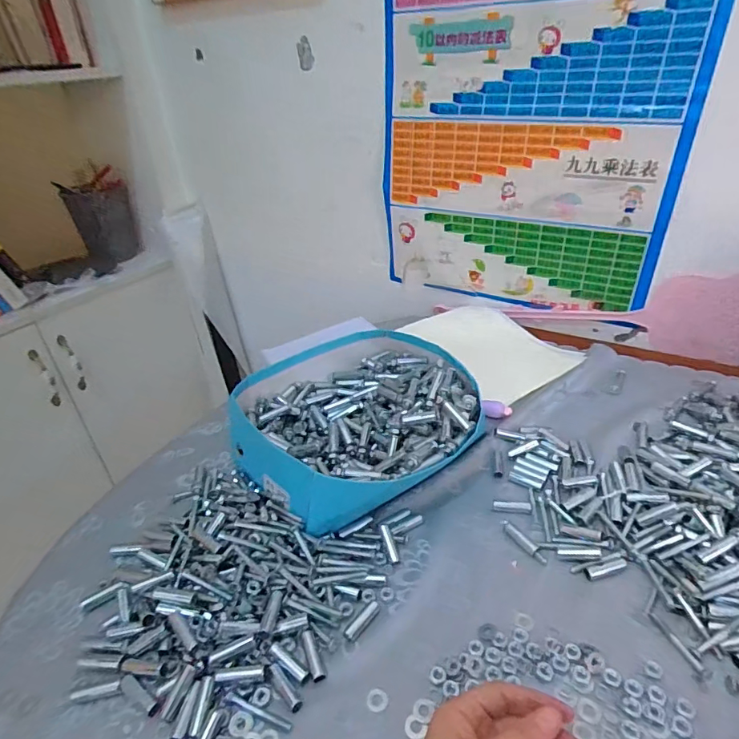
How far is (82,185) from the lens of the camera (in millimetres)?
1202

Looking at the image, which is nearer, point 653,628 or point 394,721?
point 394,721

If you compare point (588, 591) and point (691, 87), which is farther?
point (691, 87)

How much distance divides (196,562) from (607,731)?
368mm

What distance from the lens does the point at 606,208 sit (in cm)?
72.3

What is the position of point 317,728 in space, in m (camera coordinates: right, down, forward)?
(-0.040, 0.274, 0.368)

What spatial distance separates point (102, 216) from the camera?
1.20 m

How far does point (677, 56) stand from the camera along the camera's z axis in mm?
602

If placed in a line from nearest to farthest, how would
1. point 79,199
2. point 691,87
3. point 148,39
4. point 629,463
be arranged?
point 629,463 → point 691,87 → point 148,39 → point 79,199

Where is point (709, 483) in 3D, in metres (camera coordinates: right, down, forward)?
(0.358, 0.120, 0.508)

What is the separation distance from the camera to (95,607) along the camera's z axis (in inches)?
18.22

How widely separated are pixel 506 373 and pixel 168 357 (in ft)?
3.40

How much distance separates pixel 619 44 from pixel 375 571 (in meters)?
0.71

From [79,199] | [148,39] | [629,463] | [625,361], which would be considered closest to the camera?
[629,463]

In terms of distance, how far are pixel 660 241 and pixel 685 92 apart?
19.2 cm

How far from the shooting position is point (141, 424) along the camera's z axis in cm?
138.6

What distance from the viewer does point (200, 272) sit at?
4.156ft

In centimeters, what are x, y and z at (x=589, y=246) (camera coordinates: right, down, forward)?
(34.8, -19.4, 76.3)

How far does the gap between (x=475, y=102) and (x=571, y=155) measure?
0.561 feet

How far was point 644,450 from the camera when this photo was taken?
56.3 cm

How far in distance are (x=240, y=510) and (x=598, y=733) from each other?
36.5cm

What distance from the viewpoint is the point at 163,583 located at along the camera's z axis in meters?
0.46

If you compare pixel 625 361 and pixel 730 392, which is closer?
pixel 730 392
